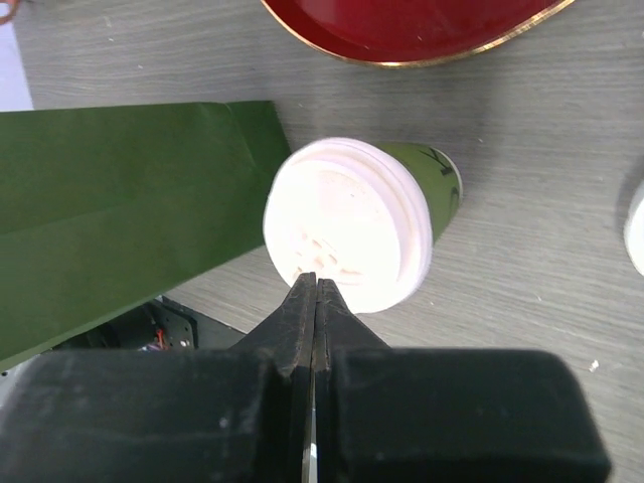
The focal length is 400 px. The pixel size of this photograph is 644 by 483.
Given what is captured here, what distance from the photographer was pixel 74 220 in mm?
204

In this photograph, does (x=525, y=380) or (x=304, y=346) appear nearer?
(x=525, y=380)

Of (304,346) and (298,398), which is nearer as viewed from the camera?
(298,398)

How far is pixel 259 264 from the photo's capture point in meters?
0.41

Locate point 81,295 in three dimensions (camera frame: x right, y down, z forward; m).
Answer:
(-0.123, 0.028, 0.198)

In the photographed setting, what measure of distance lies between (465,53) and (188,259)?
20.2 cm

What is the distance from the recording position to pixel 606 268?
0.23 m

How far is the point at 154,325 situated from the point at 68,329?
1.234 ft

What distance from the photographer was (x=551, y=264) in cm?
25.0

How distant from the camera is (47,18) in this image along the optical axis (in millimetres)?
496

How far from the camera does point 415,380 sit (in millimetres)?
33

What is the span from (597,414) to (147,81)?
499 millimetres

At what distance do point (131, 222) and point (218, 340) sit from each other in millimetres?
294

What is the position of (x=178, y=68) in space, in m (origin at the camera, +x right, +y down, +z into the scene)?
(-0.144, -0.172, 0.390)

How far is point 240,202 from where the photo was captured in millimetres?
285

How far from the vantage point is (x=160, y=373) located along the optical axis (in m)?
0.03

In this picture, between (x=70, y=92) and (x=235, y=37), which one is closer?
(x=235, y=37)

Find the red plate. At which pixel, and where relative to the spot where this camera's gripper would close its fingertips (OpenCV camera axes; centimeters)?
(423, 24), offset (6.6, -15.5, 9.8)
